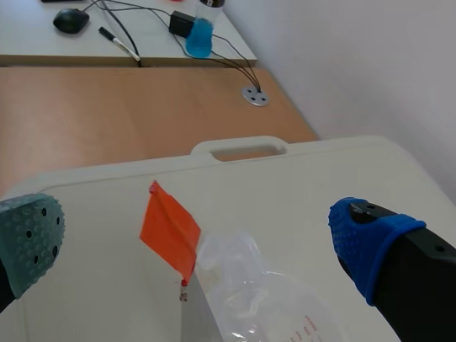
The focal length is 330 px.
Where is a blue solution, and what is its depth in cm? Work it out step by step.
Position in the image: (200, 38)
Endpoints: (198, 56), (201, 19)
Apparent span = √((201 − 198)² + (56 − 19)²) = 37 px
Actual span ≈ 8.8 cm
Depth = focal length × actual span ÷ apparent span = 330 × 8.8 ÷ 37 = 78.5 cm
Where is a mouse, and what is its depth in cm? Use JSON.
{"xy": [69, 20], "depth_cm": 74.5}
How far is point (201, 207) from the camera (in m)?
0.332
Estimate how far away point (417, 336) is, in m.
0.078
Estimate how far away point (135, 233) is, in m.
0.295
